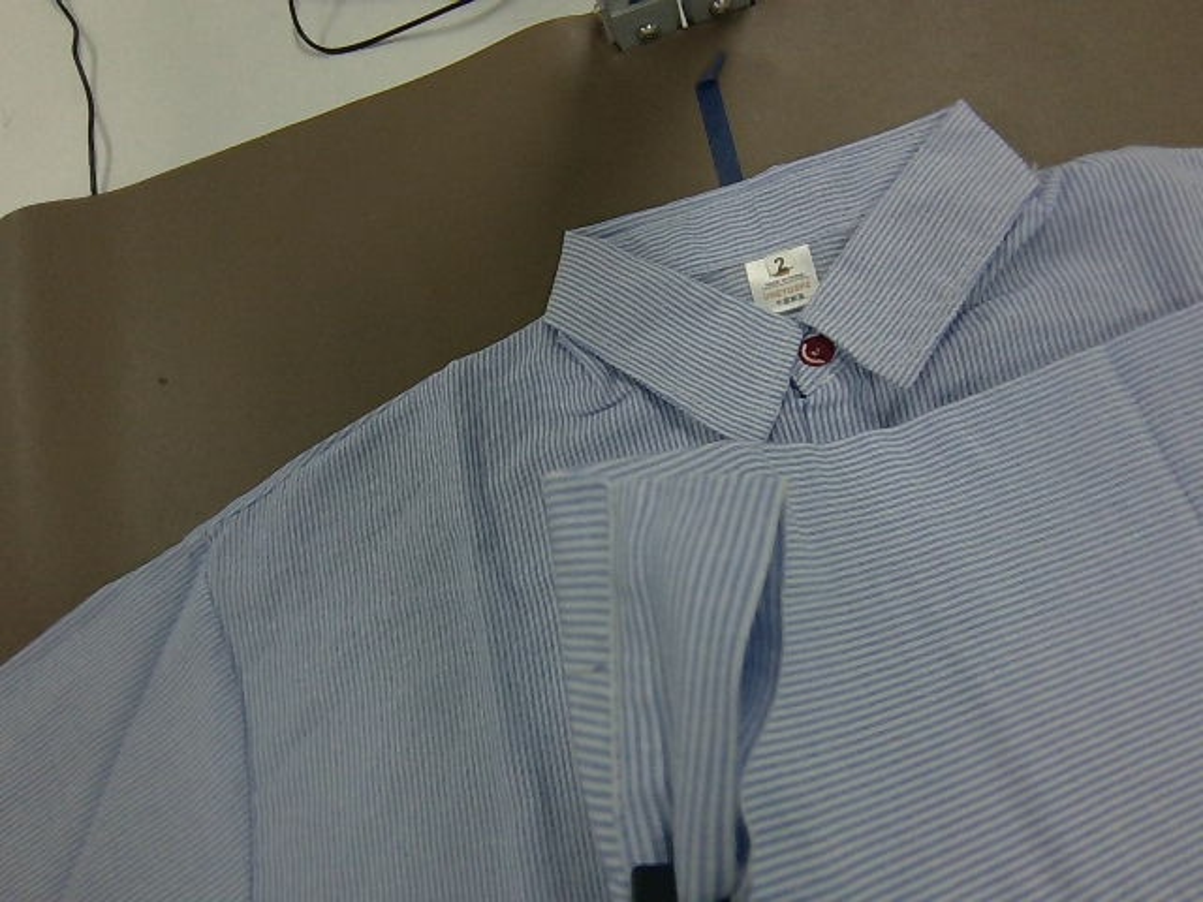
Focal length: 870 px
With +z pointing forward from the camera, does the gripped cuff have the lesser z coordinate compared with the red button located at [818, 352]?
yes
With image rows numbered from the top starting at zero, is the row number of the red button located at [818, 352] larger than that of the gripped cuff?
no
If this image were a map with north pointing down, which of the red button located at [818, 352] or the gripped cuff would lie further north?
the gripped cuff
